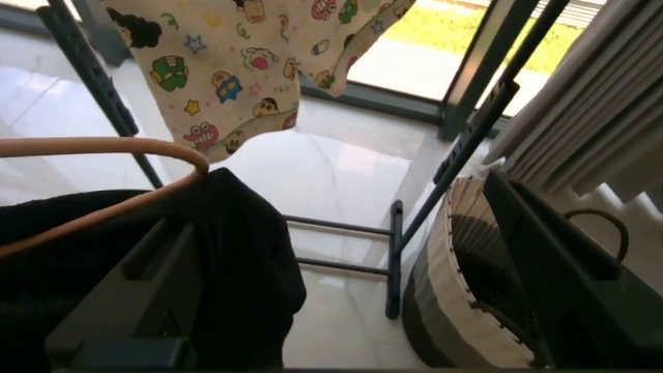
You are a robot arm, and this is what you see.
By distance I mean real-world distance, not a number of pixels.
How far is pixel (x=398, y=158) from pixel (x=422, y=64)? 494 mm
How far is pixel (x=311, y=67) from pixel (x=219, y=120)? 189 mm
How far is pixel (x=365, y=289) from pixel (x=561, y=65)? 897 mm
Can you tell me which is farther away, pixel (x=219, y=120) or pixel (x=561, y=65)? pixel (x=561, y=65)
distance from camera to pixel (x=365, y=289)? 1074 mm
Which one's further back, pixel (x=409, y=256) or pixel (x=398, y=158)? pixel (x=398, y=158)
